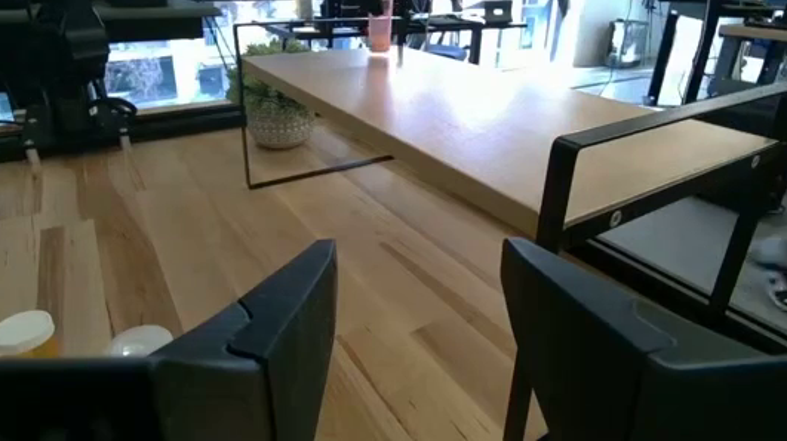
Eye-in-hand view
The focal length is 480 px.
Dragging both straight at the camera, does the pink bottle seen at x=380, y=21 reach it before the white cap seen at x=21, y=332? no
Splitting the picture with one vertical line so the pink bottle seen at x=380, y=21 and the white cap seen at x=21, y=332 land on different sides, which side gets the pink bottle seen at x=380, y=21: right or left? right
Which side of the pink bottle seen at x=380, y=21, left or right from the camera's view, can a gripper come in from sideways with no risk of bumping the white cap seen at x=21, y=332? right
With +z pointing forward from the camera, does the white cap seen at x=21, y=332 have the lesser z coordinate compared with the pink bottle seen at x=380, y=21? yes
